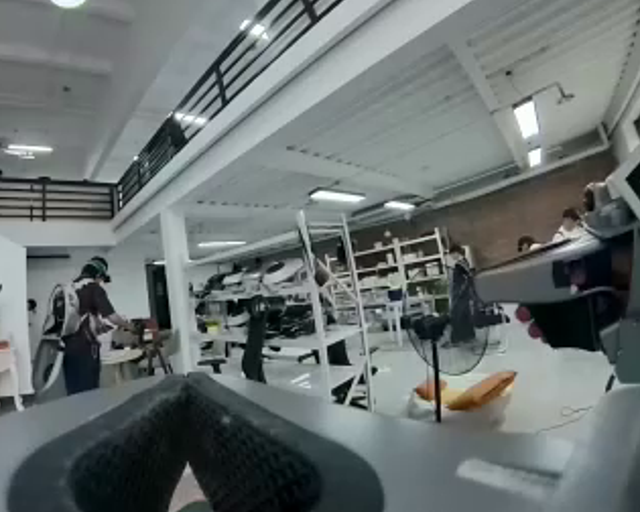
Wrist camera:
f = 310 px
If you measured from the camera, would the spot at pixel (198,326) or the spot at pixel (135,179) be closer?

spot at pixel (198,326)

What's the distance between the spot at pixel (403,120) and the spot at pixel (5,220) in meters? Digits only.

6.22

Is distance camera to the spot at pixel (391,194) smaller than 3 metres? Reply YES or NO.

NO.

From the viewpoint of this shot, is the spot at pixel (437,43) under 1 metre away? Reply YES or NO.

NO.

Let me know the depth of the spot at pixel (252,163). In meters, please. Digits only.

2.83

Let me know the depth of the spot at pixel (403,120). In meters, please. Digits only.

3.39

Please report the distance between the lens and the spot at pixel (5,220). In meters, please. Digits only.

3.27

